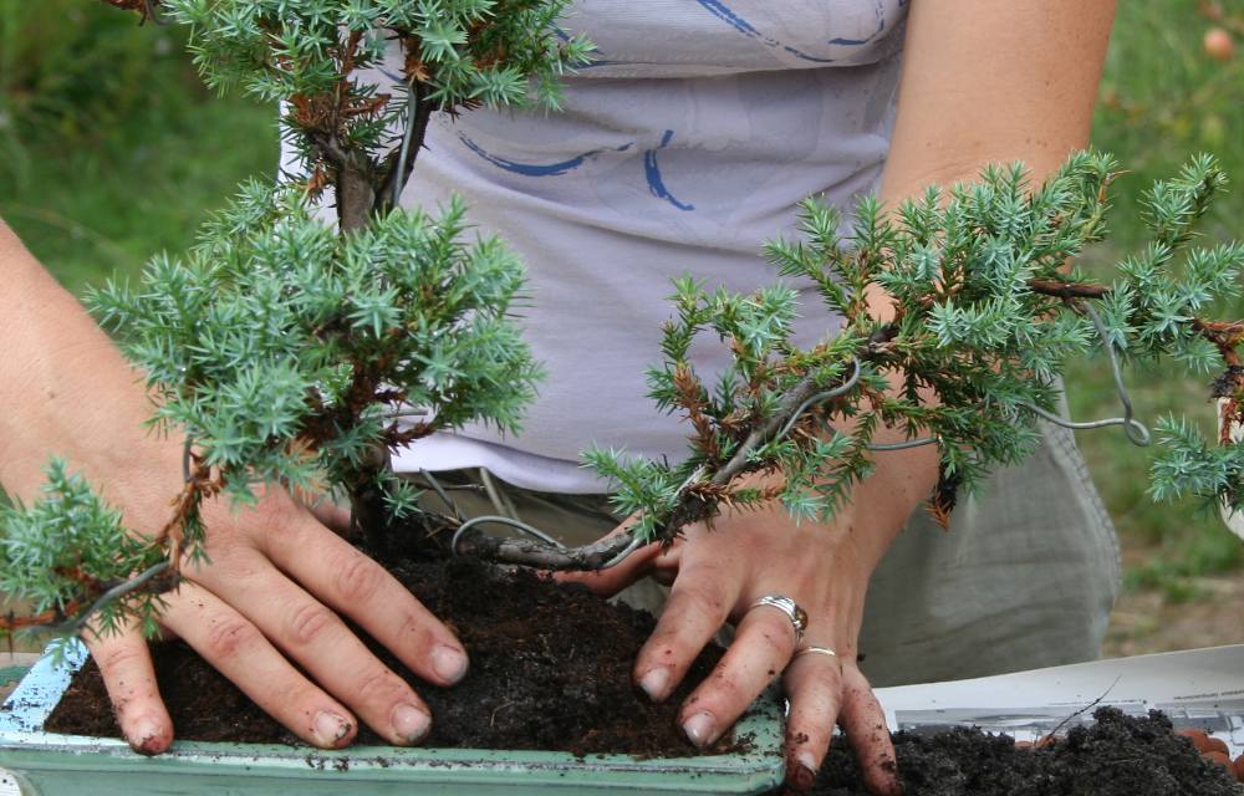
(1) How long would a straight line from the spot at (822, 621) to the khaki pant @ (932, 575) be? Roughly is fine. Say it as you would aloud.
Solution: Twenty-nine centimetres.
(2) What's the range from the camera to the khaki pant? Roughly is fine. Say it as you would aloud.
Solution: One hundred twenty-five centimetres.
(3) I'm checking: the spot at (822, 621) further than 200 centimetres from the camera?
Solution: No.
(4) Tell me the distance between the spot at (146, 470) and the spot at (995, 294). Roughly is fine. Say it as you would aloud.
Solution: Thirty-six centimetres.
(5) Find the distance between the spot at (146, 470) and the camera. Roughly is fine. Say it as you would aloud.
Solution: Ninety-one centimetres.
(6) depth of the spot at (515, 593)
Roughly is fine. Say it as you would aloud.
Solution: Ninety-three centimetres.
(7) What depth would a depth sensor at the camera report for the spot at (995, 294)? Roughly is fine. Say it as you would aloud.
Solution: Eighty-six centimetres.
